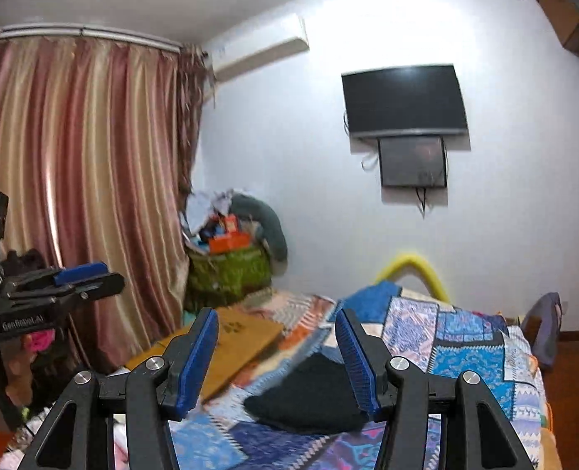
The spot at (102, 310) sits one hundred eighteen centimetres from the camera.
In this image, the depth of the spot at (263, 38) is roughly one hundred fifty centimetres.
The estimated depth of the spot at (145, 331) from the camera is one hundred thirty-nine centimetres.
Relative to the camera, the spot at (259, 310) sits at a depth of one hundred nine centimetres.
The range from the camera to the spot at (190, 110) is one hundred ninety-one centimetres.
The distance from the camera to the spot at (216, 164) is two hundred ten centimetres.
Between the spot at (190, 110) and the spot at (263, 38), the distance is eighty-seven centimetres.
